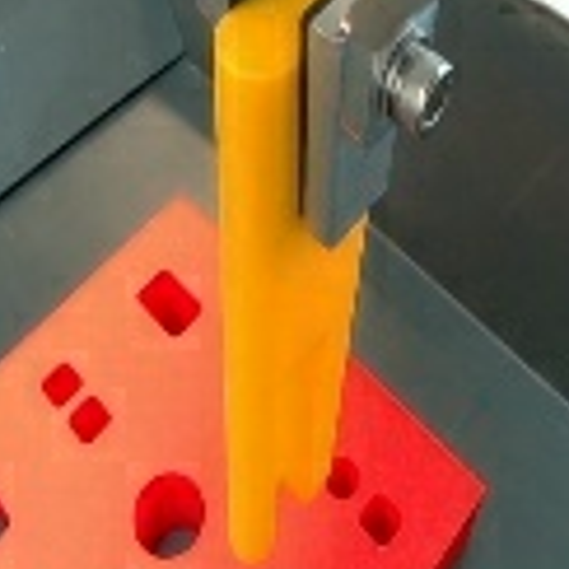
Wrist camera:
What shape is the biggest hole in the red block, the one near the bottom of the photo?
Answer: Round
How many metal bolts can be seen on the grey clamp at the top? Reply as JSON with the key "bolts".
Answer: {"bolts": 1}
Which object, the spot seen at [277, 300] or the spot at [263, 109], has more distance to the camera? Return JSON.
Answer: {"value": "spot seen at [277, 300]"}
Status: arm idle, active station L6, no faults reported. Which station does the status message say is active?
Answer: Station L6
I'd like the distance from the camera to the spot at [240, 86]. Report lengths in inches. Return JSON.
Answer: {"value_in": 4.8}
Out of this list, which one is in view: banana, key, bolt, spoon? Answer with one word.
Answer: bolt
